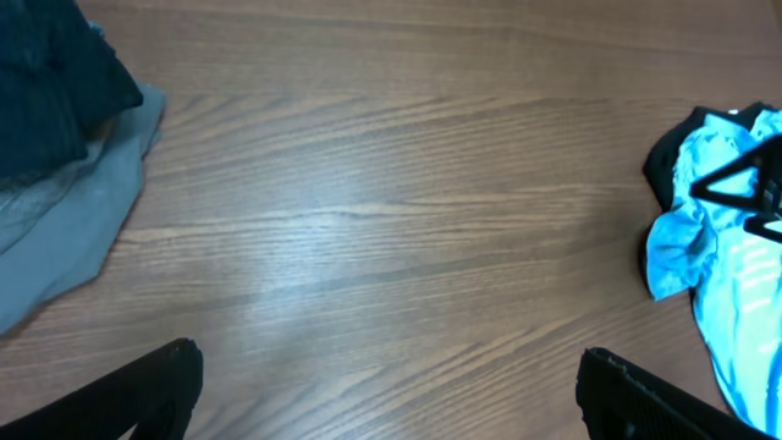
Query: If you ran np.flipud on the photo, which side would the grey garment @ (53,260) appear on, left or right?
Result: left
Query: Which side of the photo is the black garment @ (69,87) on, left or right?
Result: left
